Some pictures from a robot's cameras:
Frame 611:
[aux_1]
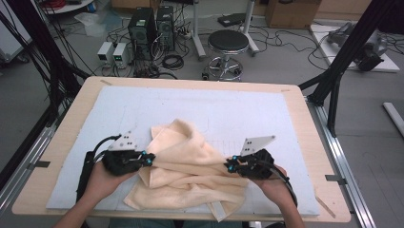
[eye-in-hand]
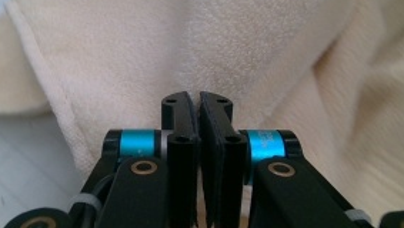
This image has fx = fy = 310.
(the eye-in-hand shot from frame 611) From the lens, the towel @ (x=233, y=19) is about 0.132 metres away.
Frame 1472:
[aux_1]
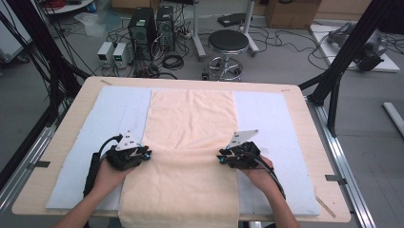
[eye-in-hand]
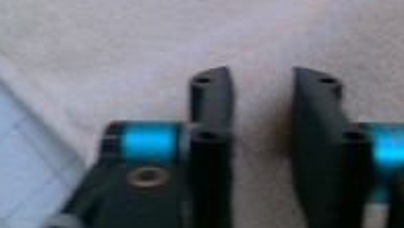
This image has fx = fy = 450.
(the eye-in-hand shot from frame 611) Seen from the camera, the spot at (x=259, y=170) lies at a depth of 0.074 metres.
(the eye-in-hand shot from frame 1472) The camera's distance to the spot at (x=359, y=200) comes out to 0.079 metres.
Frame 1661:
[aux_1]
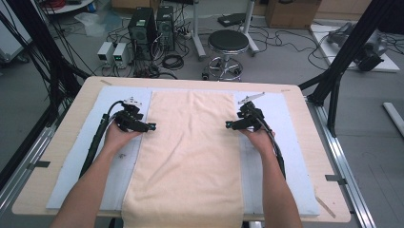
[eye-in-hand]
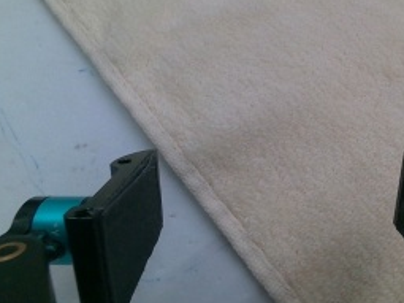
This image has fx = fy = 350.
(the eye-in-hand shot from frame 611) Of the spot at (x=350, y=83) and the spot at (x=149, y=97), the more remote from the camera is the spot at (x=350, y=83).
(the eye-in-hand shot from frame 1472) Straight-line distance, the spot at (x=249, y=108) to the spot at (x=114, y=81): 0.048 metres.
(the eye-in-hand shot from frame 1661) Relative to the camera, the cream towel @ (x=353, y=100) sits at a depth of 0.141 metres.
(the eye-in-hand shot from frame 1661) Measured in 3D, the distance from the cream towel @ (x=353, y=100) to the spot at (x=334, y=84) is 0.011 metres.
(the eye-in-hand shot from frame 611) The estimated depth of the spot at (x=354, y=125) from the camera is 0.203 metres.
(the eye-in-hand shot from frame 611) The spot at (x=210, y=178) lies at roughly 0.087 metres from the camera.
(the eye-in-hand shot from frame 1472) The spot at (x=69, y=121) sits 0.143 metres from the camera.
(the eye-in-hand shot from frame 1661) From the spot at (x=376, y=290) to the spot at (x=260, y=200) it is 0.049 metres.
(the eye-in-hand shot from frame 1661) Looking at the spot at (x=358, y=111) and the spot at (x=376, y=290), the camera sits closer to the spot at (x=376, y=290).
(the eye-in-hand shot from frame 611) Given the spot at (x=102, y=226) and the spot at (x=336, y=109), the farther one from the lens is the spot at (x=336, y=109).
